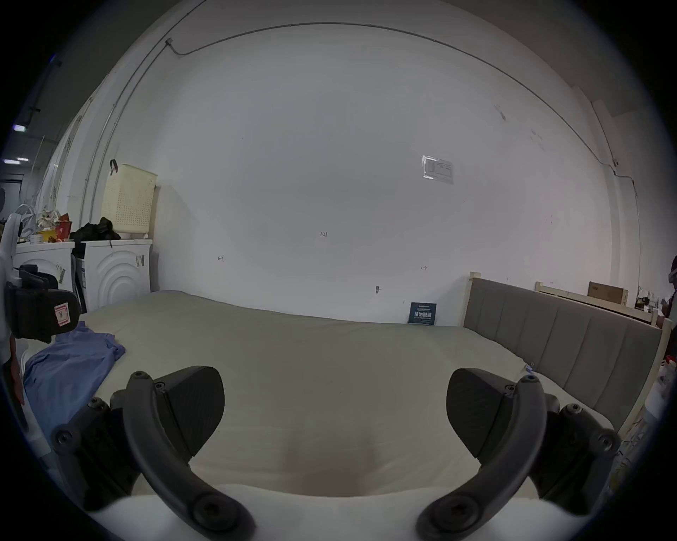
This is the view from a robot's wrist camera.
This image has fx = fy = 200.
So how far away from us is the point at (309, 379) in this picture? 52cm
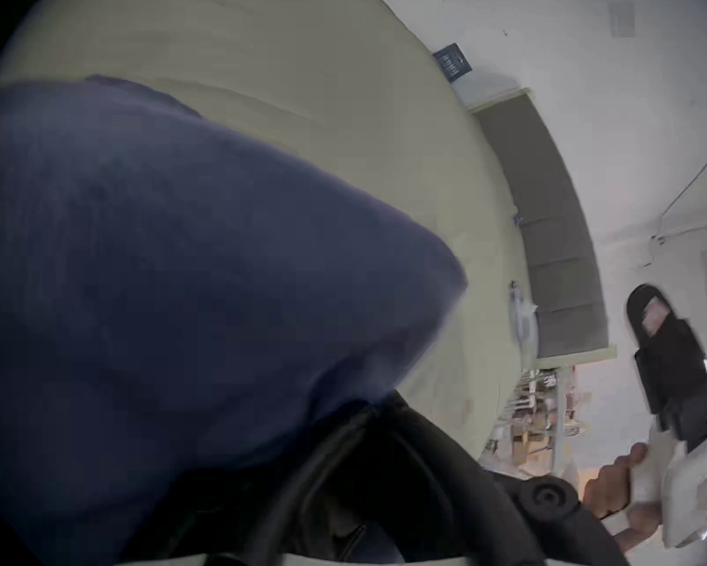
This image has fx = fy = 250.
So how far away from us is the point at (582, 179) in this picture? 63cm
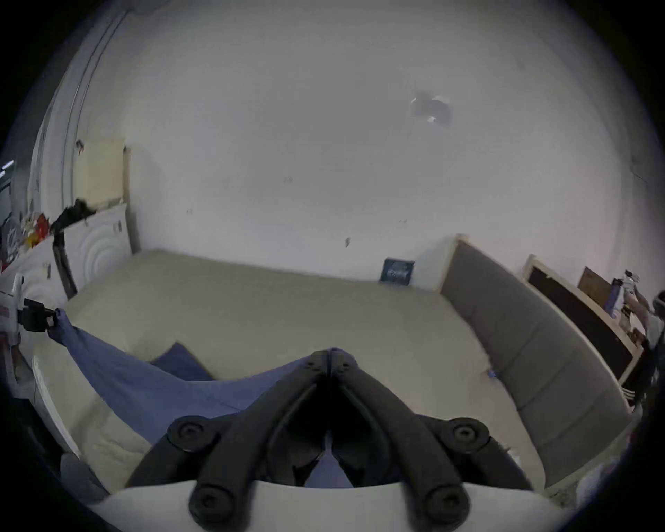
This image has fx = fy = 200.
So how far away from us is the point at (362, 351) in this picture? 63cm
